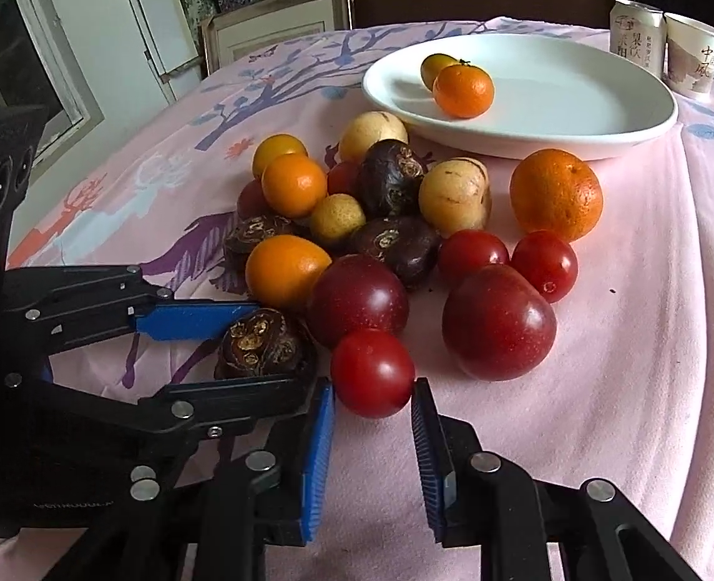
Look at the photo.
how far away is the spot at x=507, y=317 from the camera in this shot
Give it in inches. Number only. 4.5
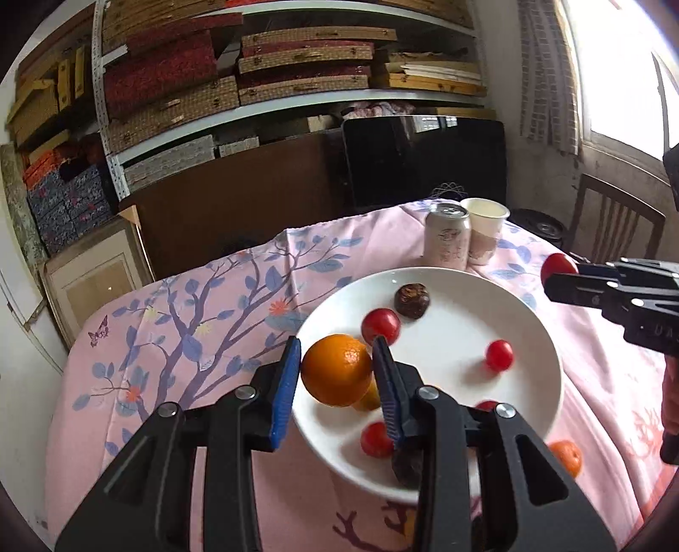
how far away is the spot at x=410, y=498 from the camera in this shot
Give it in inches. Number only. 4.4
